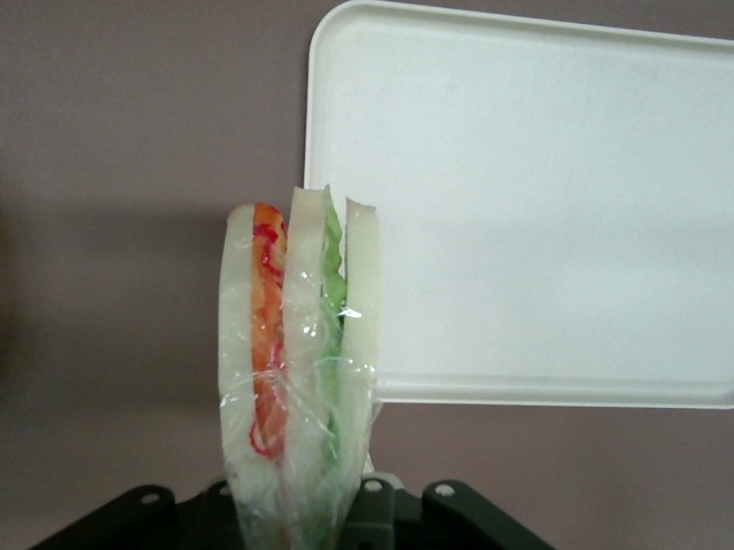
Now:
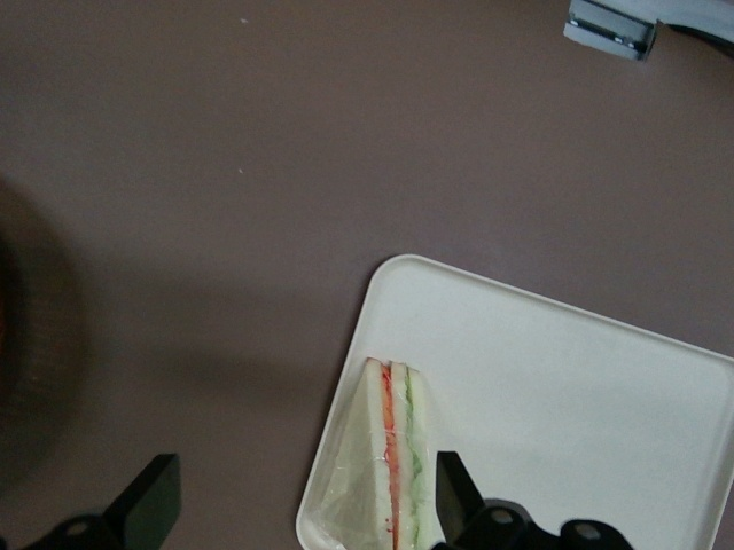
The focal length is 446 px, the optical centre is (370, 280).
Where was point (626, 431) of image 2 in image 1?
[682, 187]
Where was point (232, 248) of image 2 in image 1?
[119, 52]
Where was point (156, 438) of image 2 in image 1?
[115, 308]
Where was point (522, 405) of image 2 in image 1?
[542, 180]
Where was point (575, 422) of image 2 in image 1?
[613, 188]
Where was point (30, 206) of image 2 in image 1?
out of view
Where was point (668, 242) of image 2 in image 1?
out of view
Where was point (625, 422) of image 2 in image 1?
[680, 175]
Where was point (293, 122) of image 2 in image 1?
out of view
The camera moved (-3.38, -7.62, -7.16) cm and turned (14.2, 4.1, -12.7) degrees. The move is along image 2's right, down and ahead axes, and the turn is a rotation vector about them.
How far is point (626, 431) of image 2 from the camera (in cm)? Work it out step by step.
Match in image 1: (682, 187)
Lens distortion: small
Corrected for the turn = (682, 187) rotated by (-14.2, -4.1, 12.7) degrees = (636, 363)
Disparity in y = 363 - 431 = -68 px
Pixels from centre = 363 - 280 = 83 px
Depth = (focal length * move down - pixels from centre * move ahead) / disparity = (446 * (-7.62) - 83 * (-7.16)) / (-68) = (-3398.52 - (-594.28)) / (-68) = -2804.24 / (-68) = 41.2 cm
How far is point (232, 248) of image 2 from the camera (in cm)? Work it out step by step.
Match in image 1: (119, 52)
Lens distortion: small
Corrected for the turn = (119, 52) rotated by (-14.2, -4.1, 12.7) degrees = (146, 124)
Disparity in y = 124 - 248 = -124 px
Pixels from centre = 124 - 280 = -156 px
Depth = (focal length * move down - pixels from centre * move ahead) / disparity = (446 * (-7.62) - (-156) * (-7.16)) / (-124) = (-3398.52 - 1116.96) / (-124) = -4515.48 / (-124) = 36.4 cm
